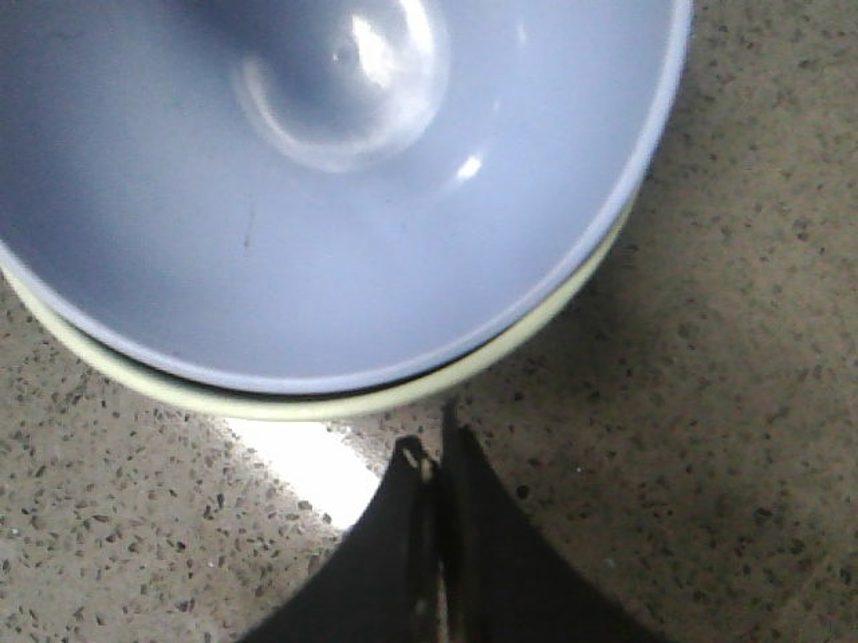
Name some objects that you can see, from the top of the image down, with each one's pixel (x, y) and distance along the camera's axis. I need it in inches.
- light blue bowl: [294, 197]; 6.3 in
- pale green bowl: [162, 386]; 4.6 in

